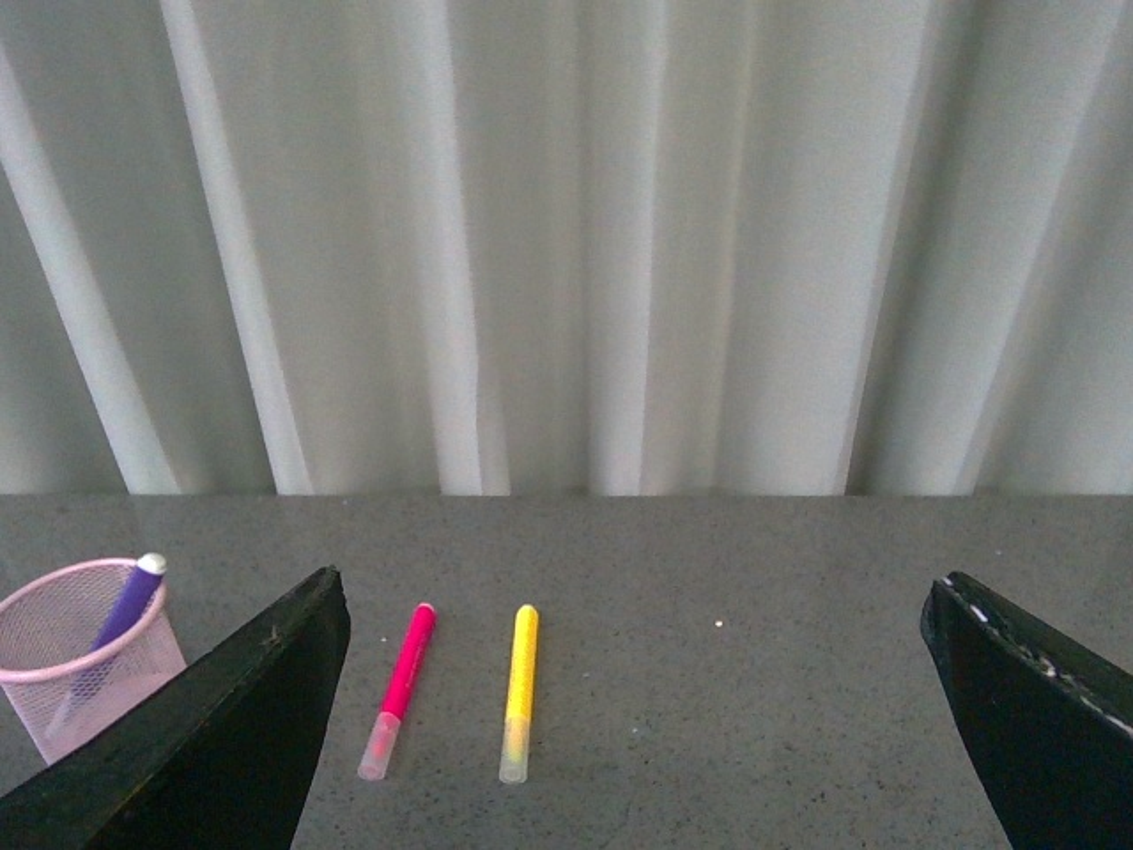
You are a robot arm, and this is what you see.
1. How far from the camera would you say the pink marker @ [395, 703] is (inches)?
17.0 inches
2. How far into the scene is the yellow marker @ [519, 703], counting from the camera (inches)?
16.9 inches
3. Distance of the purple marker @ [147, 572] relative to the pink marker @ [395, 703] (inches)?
6.3 inches
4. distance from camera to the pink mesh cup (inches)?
13.7 inches
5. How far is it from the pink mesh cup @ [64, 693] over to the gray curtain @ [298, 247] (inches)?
13.8 inches
